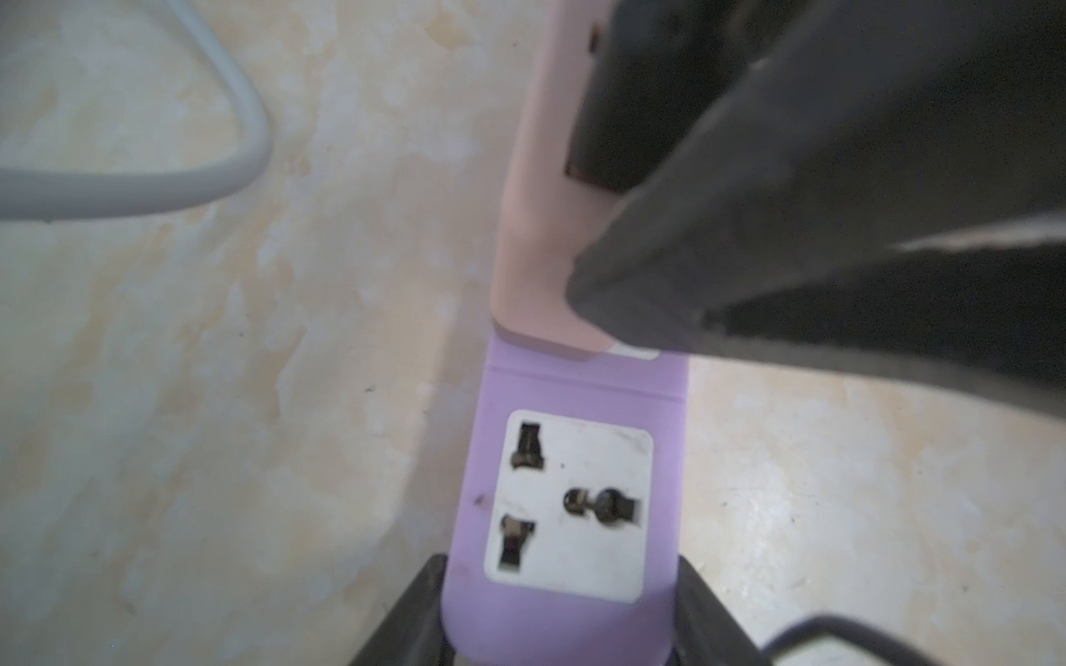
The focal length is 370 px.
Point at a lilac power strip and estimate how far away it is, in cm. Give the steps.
Location: (542, 614)
Edges: (461, 496), (679, 520)
Size in pixels = √((679 − 461)² + (520 − 496)²) = 219 px
Actual size ≈ 4.4 cm
Depth = focal length × actual size / size in pixels = 370 × 4.4 / 219 = 7.4 cm
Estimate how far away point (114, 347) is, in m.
0.11
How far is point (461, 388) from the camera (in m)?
0.11
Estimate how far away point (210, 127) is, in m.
0.12
